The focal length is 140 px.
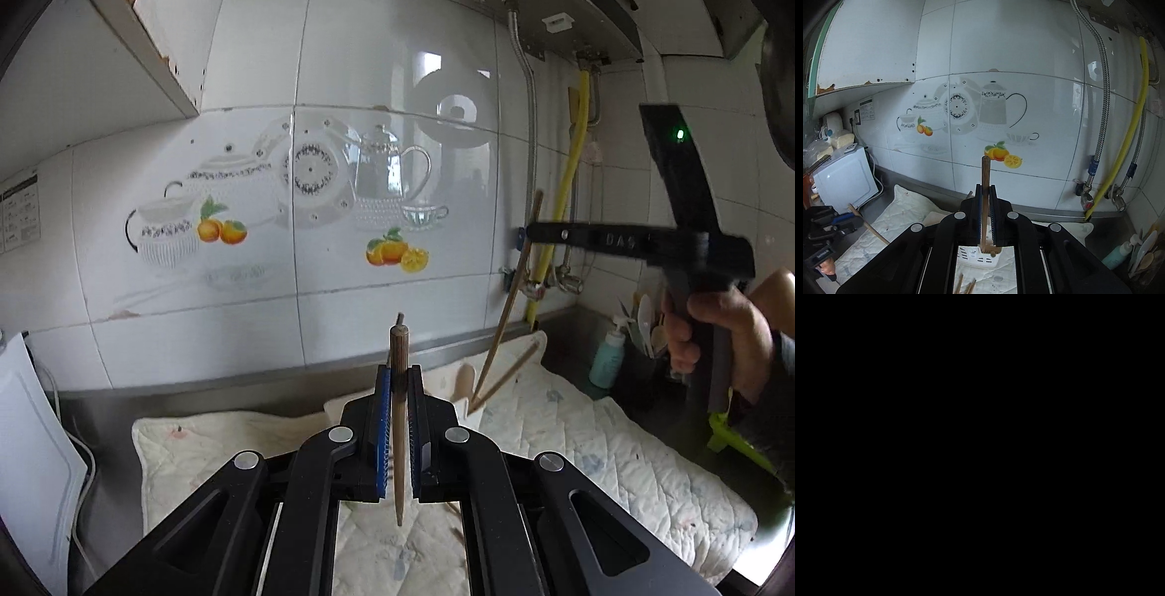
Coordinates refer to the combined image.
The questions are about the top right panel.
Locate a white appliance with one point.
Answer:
(846, 178)

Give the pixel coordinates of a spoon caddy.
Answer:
(1147, 255)

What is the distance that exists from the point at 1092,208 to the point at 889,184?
33.70 inches

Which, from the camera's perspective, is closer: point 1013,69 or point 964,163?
point 1013,69

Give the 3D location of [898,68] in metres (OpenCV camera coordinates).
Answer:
(-0.226, -0.230, 0.268)

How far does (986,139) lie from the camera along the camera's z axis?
1.144 feet

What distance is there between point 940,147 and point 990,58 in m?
0.281

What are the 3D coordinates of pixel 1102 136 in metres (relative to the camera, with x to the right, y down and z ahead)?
(0.257, -0.038, 0.217)

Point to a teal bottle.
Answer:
(1117, 253)

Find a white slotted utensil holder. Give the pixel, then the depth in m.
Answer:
[979,257], 0.266 m

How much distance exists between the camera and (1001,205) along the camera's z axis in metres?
0.096

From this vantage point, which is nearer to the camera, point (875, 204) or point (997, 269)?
point (997, 269)

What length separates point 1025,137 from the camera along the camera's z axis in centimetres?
31.6

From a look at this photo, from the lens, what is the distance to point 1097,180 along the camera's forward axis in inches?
11.28

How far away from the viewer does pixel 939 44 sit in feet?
0.915

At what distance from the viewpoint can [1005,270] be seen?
11.11 inches

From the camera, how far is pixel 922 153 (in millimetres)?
435

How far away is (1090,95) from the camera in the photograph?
0.743 feet

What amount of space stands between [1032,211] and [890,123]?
1.900ft

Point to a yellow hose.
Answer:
(1128, 140)

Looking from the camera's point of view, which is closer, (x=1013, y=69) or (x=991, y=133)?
(x=1013, y=69)

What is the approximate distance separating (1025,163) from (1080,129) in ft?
0.534
